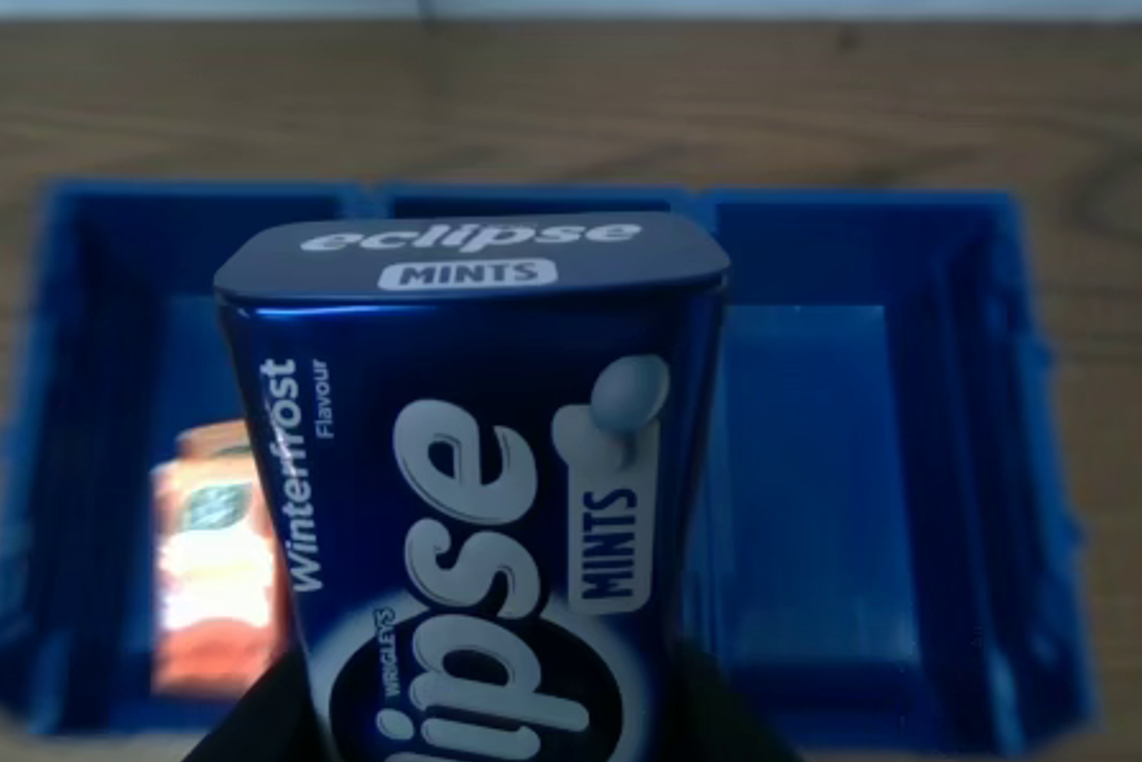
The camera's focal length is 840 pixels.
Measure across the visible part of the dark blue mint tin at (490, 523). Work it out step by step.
True size ≈ 3.2 cm
Opposite edges: (276, 523), (686, 523)
Size in pixels = 686 - 276 = 410 px
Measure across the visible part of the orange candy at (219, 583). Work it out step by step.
True size ≈ 9.1 cm
Opposite edges: (219, 424), (219, 697)
Size in pixels = 697 - 424 = 273 px
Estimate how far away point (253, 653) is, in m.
0.25
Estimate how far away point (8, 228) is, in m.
0.34
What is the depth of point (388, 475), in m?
0.06
